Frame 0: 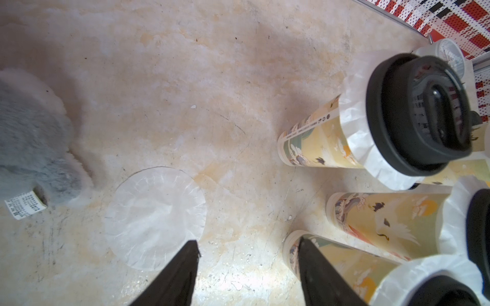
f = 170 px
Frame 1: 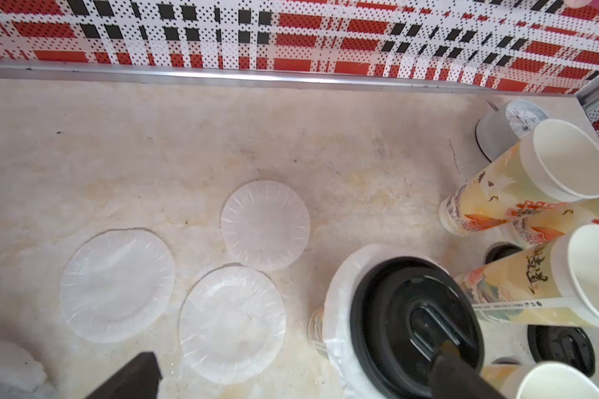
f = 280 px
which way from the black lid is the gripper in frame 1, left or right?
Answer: left
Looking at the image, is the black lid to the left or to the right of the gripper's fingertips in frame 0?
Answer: right
